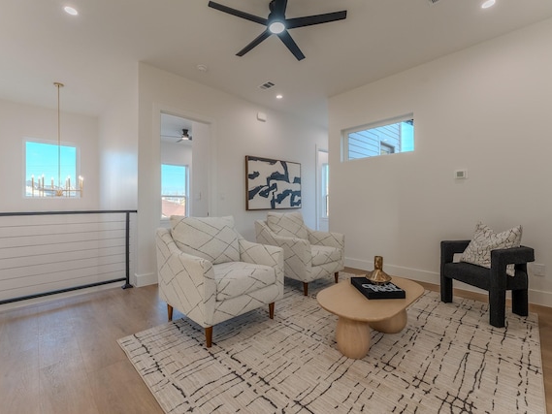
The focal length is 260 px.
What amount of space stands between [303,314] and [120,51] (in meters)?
3.51

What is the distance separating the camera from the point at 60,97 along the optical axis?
446 cm

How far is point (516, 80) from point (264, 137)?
336 centimetres

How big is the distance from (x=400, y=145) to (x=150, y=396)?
3.80 m

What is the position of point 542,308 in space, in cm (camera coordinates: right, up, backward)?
(253, -97, -249)

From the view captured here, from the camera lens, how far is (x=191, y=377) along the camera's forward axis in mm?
1555

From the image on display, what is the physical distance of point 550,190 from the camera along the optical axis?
2520 millimetres

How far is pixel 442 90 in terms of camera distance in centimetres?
317

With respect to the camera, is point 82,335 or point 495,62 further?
point 495,62

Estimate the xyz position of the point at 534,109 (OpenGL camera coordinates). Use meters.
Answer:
(2.57, 0.97, -2.61)

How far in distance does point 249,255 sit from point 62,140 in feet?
16.7

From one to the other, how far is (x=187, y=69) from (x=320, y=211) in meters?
3.74

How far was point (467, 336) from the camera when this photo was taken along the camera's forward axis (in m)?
1.99

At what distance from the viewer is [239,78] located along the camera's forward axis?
371cm

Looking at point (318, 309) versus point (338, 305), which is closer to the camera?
point (338, 305)

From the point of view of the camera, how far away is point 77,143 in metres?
5.35

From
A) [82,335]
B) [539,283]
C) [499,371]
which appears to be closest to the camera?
[499,371]

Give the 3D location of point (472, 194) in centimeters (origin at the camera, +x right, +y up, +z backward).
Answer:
(222, 14, -295)

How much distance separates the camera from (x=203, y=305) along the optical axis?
1.84m

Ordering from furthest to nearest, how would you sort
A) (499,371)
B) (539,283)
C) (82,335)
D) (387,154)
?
(387,154) → (539,283) → (82,335) → (499,371)

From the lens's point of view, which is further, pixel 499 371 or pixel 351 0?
pixel 351 0

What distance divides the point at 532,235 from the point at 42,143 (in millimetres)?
7591

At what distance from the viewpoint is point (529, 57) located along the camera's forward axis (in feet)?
8.64
